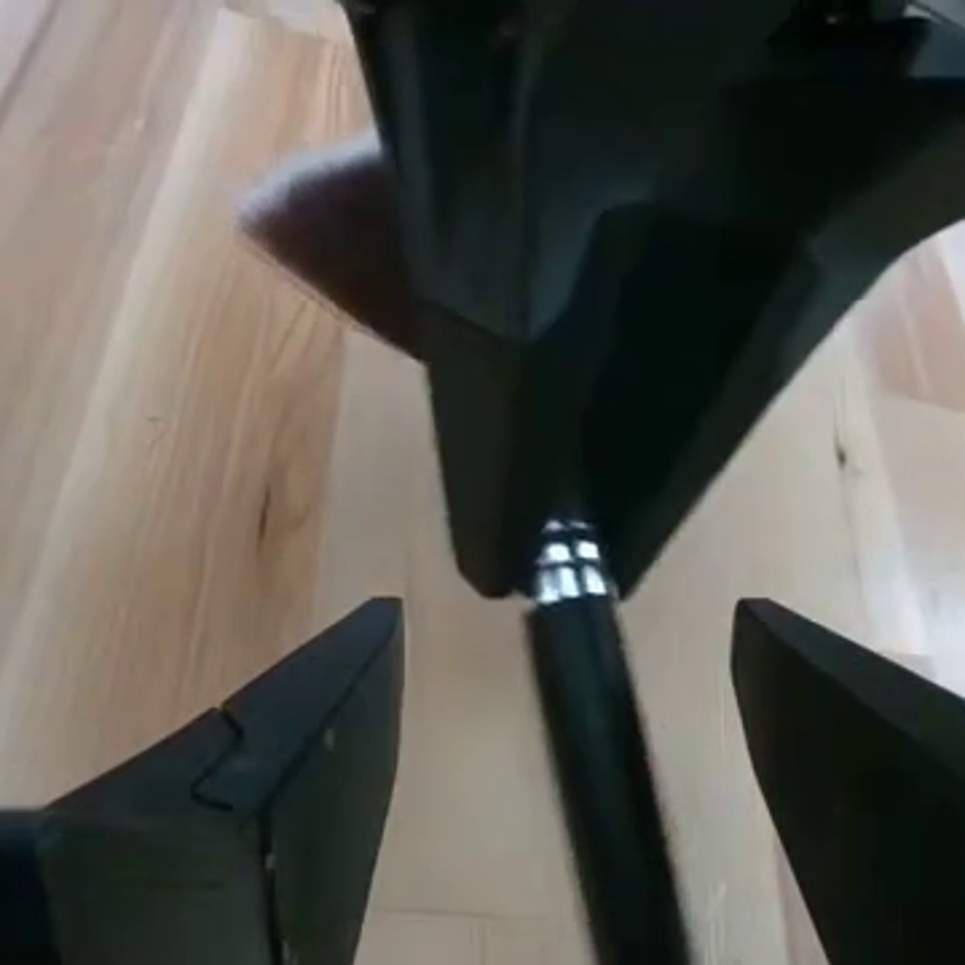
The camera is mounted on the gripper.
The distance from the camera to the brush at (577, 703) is 9.6 centimetres.
